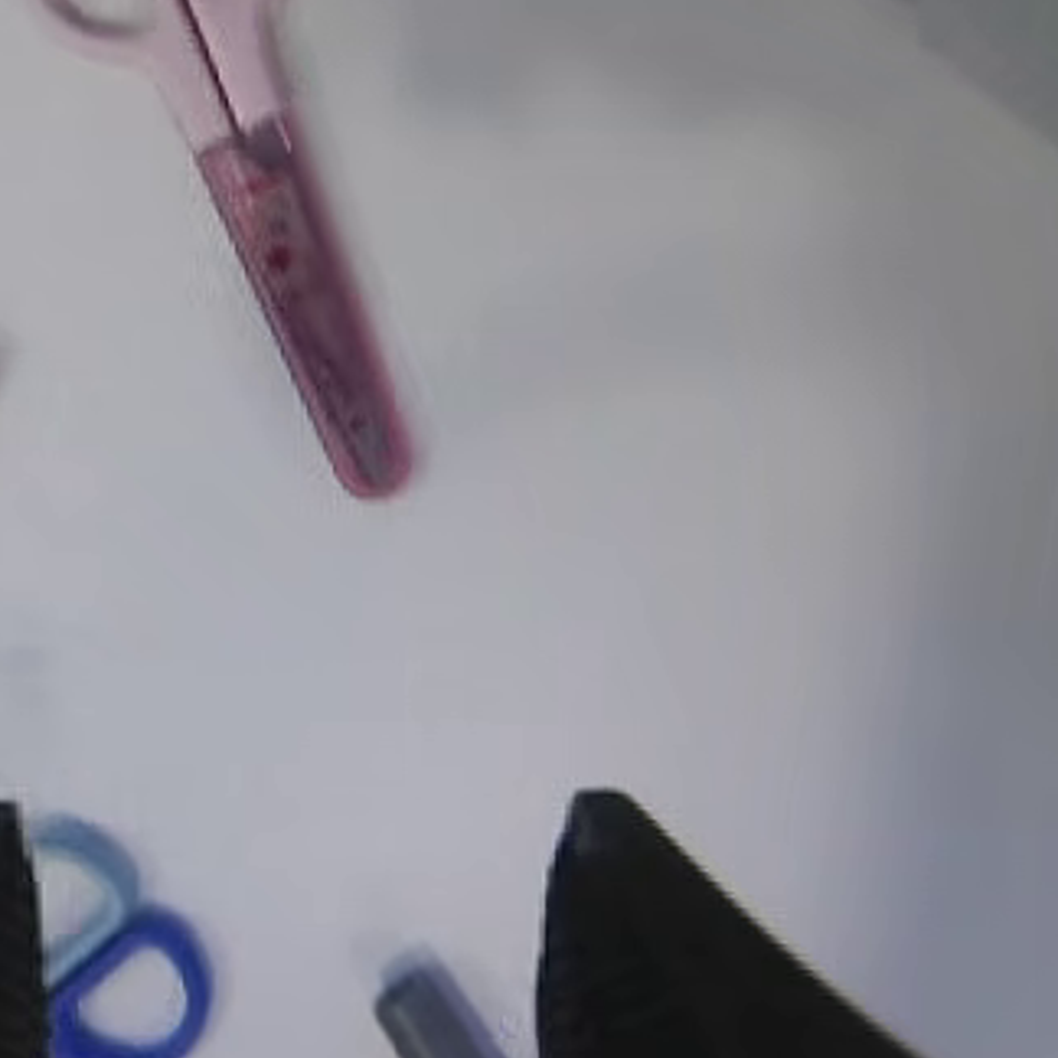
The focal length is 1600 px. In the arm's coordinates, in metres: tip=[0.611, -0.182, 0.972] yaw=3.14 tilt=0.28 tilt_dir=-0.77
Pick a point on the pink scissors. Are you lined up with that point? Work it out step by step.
Pink scissors: at (243, 112)
Going straight down, the gripper lands at: (460, 432)
Gap right in the image ≈ -0.040 m
Gap up in the image ≈ 0.056 m
Image right, in the arm's axes = (cos(yaw), sin(yaw)) = (cos(3.14), sin(3.14)) = (-1.000, 0.002)
Image up, in the arm's axes = (-sin(yaw), cos(yaw)) = (-0.002, -1.000)
Move = gap right * image right + gap up * image up = -0.040 * (-1.000, 0.002) + 0.056 * (-0.002, -1.000) = (0.040, -0.056) m
Target = tip + move = (0.611, -0.182) + (0.040, -0.056) = (0.651, -0.238) m
Length of the move = sqrt(0.040^2 + (-0.056)^2) = 0.069 m
Lined up (within 0.02 m)? 0.069 >= 0.02, so no
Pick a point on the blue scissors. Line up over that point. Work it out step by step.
Blue scissors: at (102, 977)
Going straight down, the gripper lands at: (460, 432)
Gap right in the image ≈ -0.067 m
Gap up in the image ≈ -0.109 m
Image right, in the arm's axes = (cos(yaw), sin(yaw)) = (cos(3.14), sin(3.14)) = (-1.000, 0.002)
Image up, in the arm's axes = (-sin(yaw), cos(yaw)) = (-0.002, -1.000)
Move = gap right * image right + gap up * image up = -0.067 * (-1.000, 0.002) + (-0.109) * (-0.002, -1.000) = (0.067, 0.109) m
Target = tip + move = (0.611, -0.182) + (0.067, 0.109) = (0.678, -0.073) m
Length of the move = sqrt(0.067^2 + 0.109^2) = 0.128 m
Lined up to begin with (within 0.02 m)? 0.128 >= 0.02, so no
